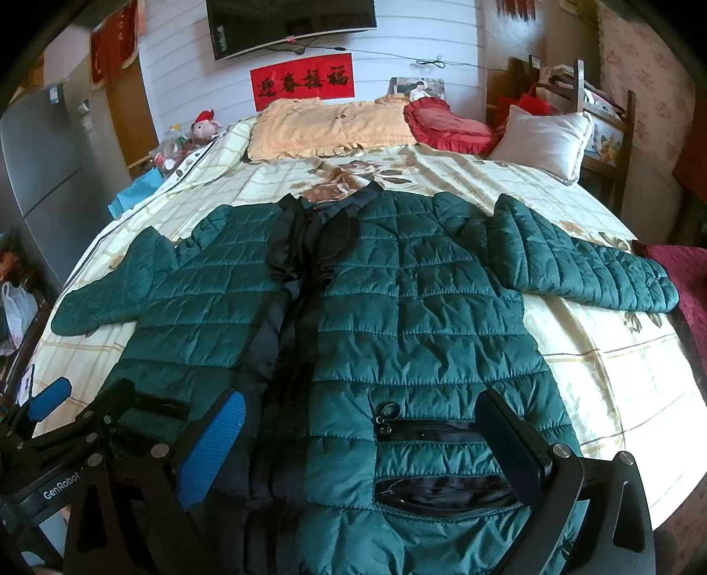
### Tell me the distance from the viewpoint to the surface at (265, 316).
Around 239 millimetres.

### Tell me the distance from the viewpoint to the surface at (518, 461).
Around 66 millimetres.

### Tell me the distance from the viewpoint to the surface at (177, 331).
Around 239 millimetres.

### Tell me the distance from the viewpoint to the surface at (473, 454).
Around 149 millimetres.

